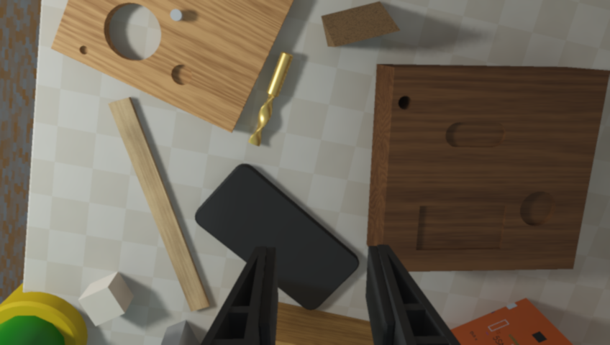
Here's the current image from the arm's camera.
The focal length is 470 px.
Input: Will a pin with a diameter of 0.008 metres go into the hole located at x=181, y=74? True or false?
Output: true
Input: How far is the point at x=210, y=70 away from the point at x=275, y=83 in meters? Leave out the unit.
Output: 0.055
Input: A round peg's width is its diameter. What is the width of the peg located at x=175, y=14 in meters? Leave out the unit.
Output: 0.009
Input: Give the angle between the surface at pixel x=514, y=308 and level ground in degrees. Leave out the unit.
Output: 90
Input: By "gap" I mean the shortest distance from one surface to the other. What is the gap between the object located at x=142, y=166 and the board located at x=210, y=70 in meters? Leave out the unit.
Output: 0.011
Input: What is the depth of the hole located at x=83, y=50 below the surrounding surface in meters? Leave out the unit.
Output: 0.003
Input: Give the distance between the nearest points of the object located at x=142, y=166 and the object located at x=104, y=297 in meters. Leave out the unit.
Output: 0.048
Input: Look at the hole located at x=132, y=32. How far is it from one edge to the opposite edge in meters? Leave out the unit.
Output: 0.045
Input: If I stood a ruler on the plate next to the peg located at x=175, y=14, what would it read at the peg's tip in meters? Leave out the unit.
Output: 0.009
